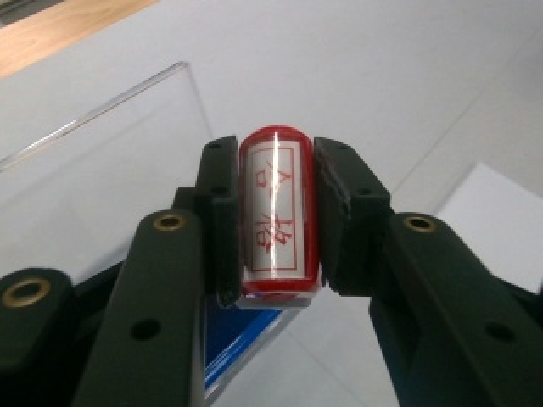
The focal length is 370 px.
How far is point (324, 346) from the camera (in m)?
0.208
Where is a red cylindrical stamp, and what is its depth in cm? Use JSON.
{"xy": [275, 150], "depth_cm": 10.6}
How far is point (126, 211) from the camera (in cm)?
24.8
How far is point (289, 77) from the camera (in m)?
0.324
